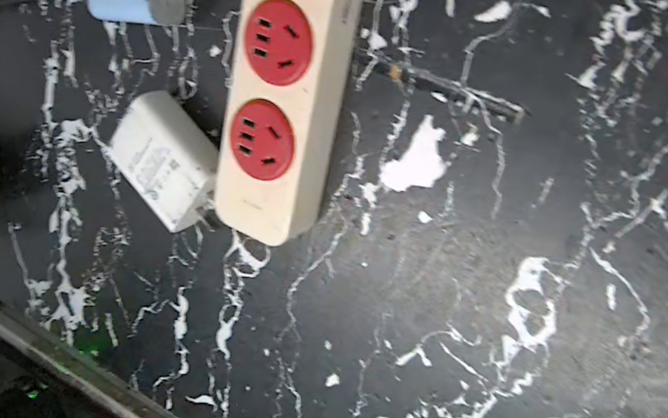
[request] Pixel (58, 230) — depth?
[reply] 42.2 centimeters
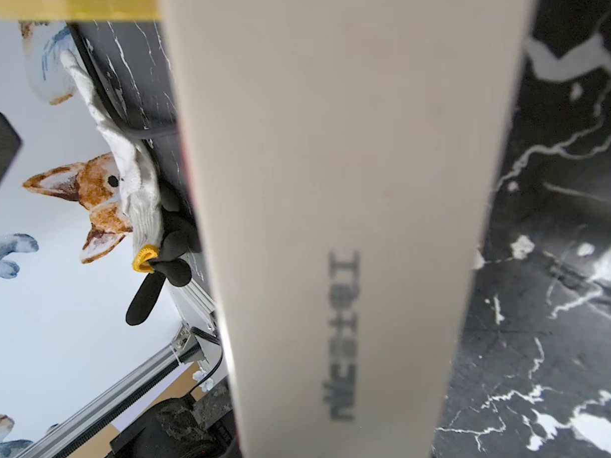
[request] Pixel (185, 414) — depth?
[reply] 35.9 centimeters
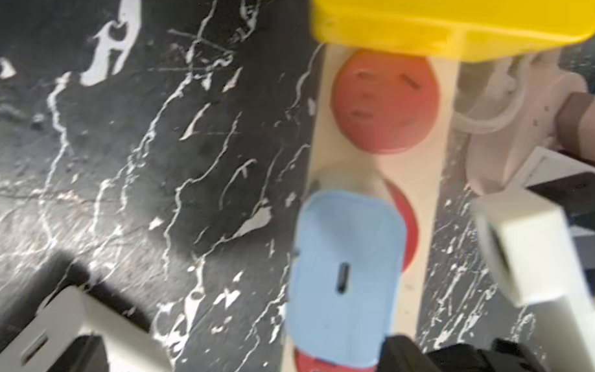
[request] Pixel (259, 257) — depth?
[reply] 23.8 centimeters
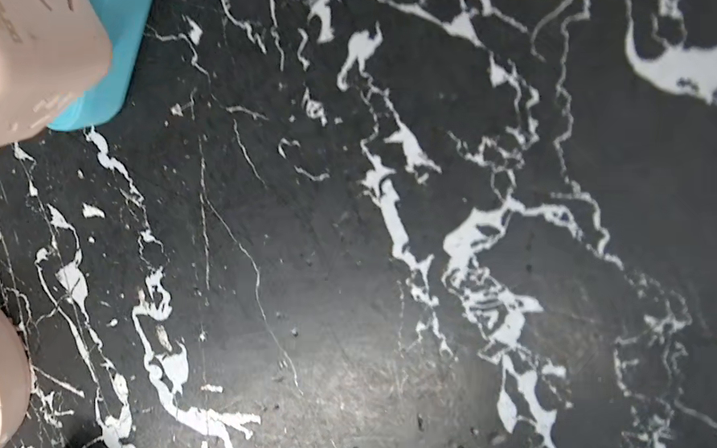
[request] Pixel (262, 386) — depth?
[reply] 24.4 centimeters
